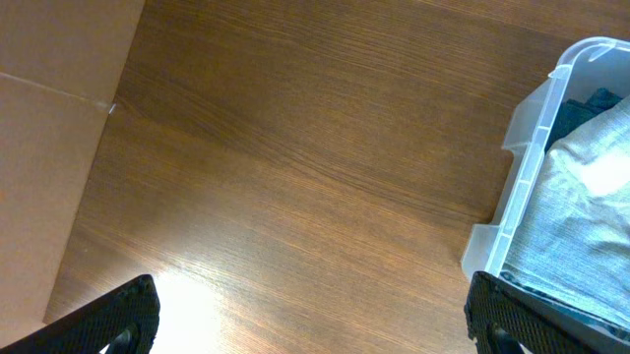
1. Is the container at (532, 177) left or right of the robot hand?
Right.
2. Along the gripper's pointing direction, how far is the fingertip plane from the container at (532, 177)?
~19.4 cm.
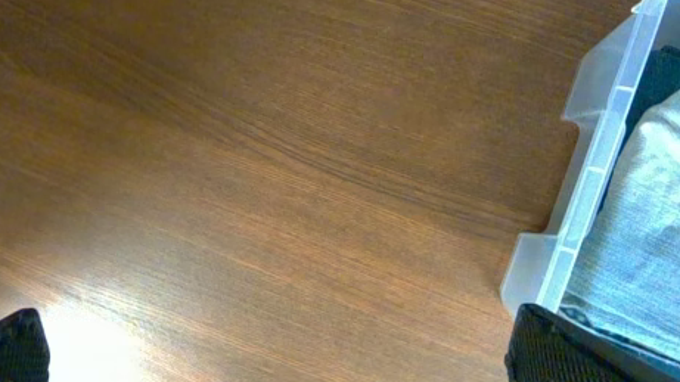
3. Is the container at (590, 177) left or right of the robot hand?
Right.
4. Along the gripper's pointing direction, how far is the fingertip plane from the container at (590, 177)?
~19.4 cm.
